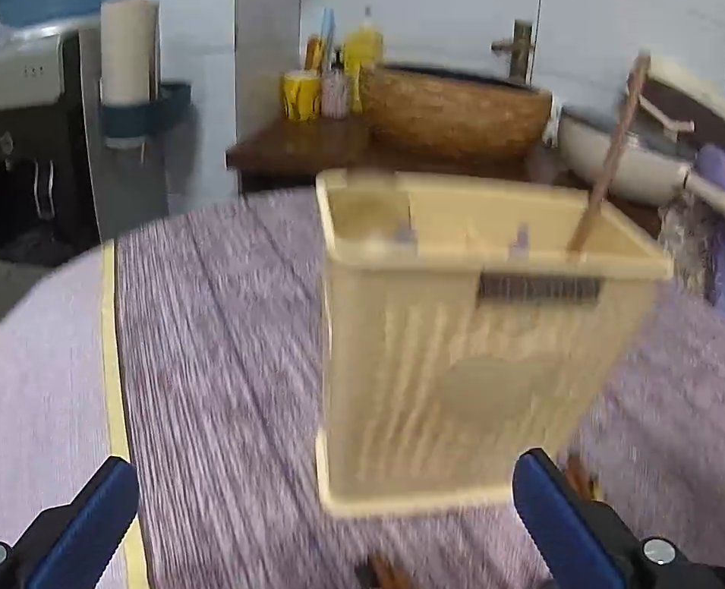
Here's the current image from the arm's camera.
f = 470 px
[request] Can you tell how far the spot at (383,533) is from the camera, in inches? Leave out the unit.
[reply] 8.6
[request] Estimate depth: the table @ (232,360). Give it in inches. Leave out the unit.
[reply] 12.5
[request] Estimate depth: the spot at (16,403). Give it in inches. Leave out the unit.
[reply] 9.8
[request] How much depth separates the spot at (30,30) from the spot at (676,215), in inches? Leave out the unit.
[reply] 7.2
